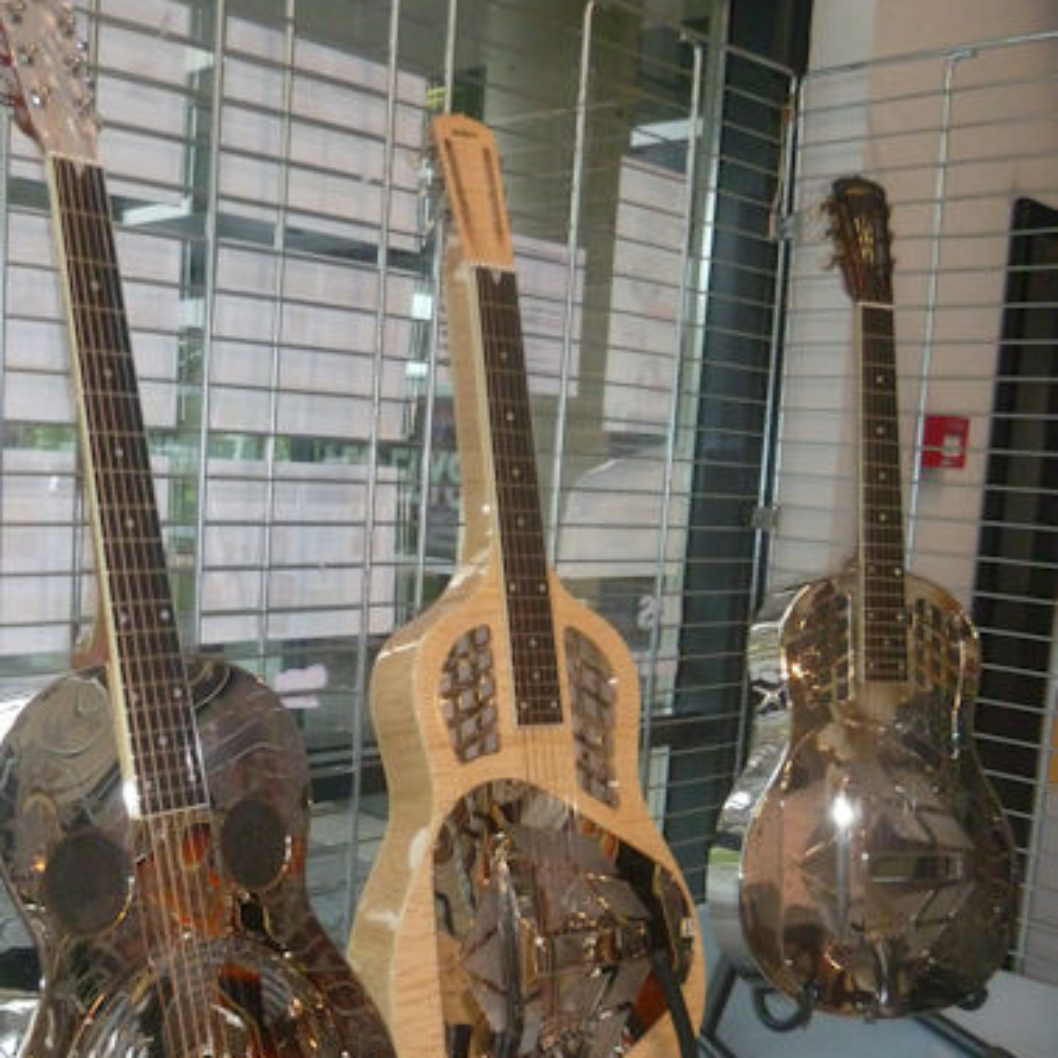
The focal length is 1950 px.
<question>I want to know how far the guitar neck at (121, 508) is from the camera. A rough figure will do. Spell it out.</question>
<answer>One hundred thirty-two centimetres.</answer>
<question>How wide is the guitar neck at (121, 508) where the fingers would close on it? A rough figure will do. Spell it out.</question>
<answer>Four centimetres.</answer>
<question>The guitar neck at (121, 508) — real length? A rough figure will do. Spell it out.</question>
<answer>Forty-four centimetres.</answer>
